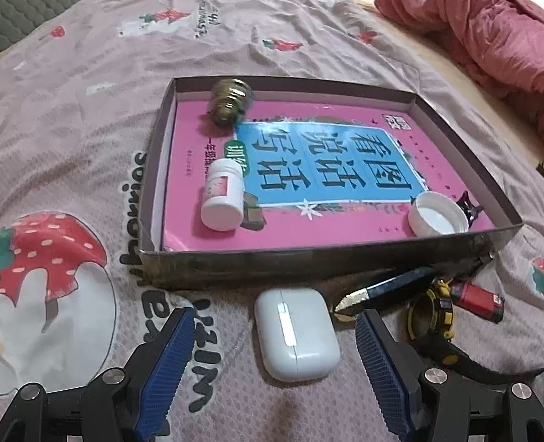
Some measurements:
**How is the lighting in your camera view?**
Bright and fairly even.

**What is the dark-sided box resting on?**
The box is resting on a light patterned fabric.

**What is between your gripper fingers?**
A small white object with rounded corners is between your fingers.

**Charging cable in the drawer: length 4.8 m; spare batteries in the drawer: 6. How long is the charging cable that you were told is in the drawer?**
The charging cable is 4.8 m long.

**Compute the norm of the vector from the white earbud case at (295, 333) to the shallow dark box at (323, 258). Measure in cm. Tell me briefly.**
Roughly 4.6 cm in a straight line.

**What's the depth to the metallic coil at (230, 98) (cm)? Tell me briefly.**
It's roughly 26.4 cm from the lens.

